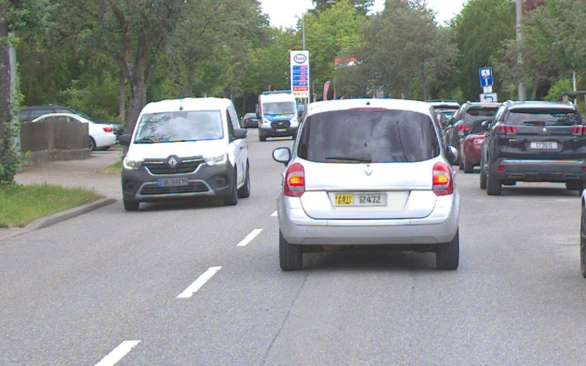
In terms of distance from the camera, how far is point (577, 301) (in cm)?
1606

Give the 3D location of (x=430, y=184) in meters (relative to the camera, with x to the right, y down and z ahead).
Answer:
(1.19, 0.01, 17.72)

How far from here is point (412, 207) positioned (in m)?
17.7

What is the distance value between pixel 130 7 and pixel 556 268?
3284cm

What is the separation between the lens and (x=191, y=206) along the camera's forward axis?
33.3 m

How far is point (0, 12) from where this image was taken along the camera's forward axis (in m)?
30.2

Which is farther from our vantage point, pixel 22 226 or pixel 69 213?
pixel 69 213

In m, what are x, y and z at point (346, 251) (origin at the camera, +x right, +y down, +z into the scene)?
(0.46, 0.59, 17.76)

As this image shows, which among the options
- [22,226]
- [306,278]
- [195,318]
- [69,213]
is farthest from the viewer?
[69,213]

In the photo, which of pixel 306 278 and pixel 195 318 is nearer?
pixel 195 318

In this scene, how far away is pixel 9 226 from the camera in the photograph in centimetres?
2855

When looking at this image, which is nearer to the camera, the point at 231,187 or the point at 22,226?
the point at 22,226

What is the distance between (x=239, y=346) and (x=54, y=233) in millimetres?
14795

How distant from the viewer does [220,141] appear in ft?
110

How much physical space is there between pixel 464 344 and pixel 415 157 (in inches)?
179

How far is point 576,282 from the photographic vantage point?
17.7m

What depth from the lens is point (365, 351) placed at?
1273 centimetres

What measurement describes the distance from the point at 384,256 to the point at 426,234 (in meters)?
0.81

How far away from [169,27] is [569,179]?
68.3 ft

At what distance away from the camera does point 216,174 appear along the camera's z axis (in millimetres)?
32877

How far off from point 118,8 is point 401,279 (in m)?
36.8

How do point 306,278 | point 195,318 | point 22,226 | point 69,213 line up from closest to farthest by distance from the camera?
point 195,318 < point 306,278 < point 22,226 < point 69,213

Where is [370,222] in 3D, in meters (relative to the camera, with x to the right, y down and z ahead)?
(0.67, 0.33, 17.62)
